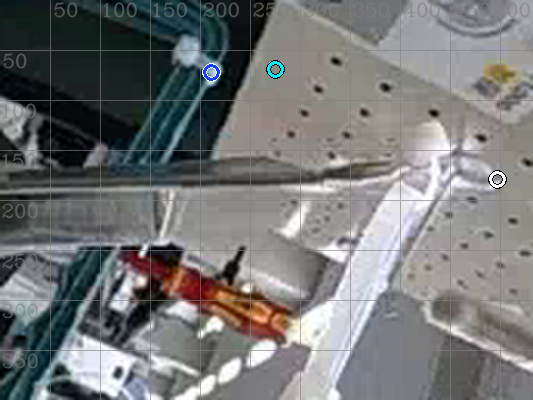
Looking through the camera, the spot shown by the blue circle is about 9 inches away.
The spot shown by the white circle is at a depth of 15 inches.
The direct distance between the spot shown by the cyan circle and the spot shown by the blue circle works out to 6 inches.
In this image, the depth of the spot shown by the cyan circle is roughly 15 inches.
